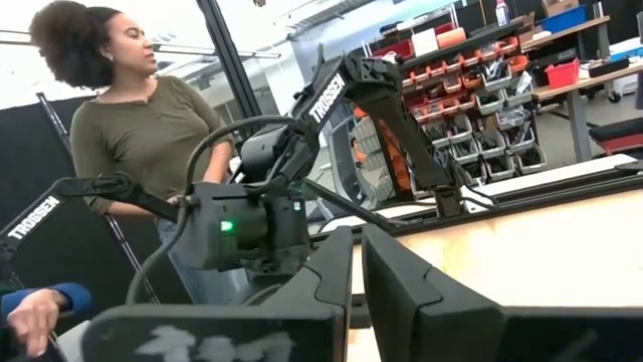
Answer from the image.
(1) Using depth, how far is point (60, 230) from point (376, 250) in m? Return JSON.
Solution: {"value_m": 2.361}
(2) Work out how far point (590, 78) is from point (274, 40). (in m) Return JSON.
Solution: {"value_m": 3.887}
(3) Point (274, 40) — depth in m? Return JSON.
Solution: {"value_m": 4.643}
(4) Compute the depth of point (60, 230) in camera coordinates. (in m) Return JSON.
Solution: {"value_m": 1.862}
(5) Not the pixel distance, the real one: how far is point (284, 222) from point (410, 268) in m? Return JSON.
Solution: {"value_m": 0.263}
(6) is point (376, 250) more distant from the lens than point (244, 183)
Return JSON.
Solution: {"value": false}
